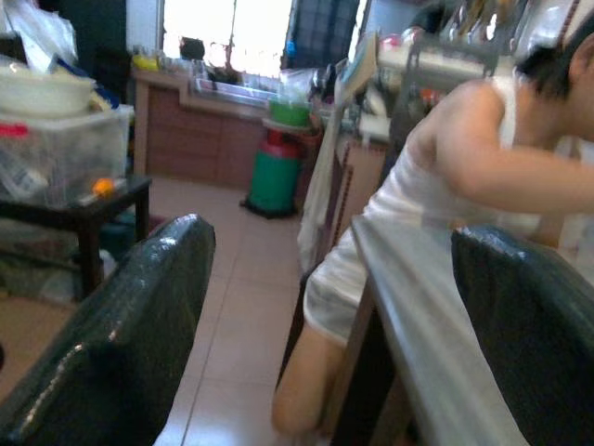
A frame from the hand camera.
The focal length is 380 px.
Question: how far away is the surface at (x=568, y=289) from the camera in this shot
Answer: Around 0.065 m

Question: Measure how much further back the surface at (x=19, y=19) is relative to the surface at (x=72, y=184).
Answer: Around 0.289 m

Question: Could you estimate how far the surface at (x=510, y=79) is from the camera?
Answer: Around 0.699 m

